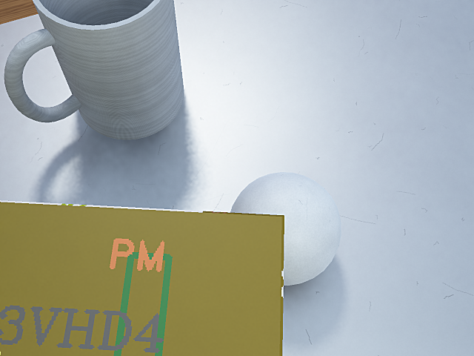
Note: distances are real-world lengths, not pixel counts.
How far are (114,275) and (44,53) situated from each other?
329mm

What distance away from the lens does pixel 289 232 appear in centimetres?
30.5

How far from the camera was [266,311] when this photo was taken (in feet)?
0.482

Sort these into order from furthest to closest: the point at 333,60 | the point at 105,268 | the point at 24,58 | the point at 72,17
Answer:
the point at 333,60 > the point at 72,17 > the point at 24,58 > the point at 105,268

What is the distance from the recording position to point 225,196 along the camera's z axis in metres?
0.384

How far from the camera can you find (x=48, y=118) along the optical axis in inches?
14.49

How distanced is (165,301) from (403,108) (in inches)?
12.40

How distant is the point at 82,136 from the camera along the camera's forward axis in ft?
1.322

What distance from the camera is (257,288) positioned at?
0.490 feet

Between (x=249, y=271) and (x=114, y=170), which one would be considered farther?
(x=114, y=170)

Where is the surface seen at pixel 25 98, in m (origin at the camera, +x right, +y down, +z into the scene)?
(-0.126, -0.048, 0.341)

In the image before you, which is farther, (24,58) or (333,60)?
(333,60)

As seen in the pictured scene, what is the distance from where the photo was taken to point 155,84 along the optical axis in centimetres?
36.0

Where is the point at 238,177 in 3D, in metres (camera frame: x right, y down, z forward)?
(0.001, 0.000, 0.390)

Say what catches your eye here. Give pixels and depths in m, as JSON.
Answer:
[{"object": "ball", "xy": [301, 221], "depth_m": 0.306}]

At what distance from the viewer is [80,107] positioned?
1.276ft
